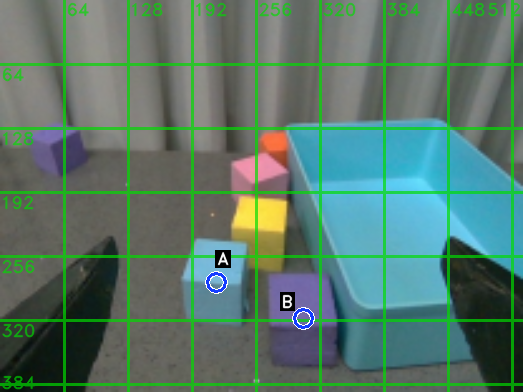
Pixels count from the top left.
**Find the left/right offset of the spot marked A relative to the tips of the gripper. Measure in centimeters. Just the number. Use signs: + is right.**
-3.0

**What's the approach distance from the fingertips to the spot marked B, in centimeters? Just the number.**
14.8

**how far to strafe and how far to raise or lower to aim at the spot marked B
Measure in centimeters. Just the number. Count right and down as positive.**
4.7, 21.8

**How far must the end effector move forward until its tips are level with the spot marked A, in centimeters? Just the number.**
19.0

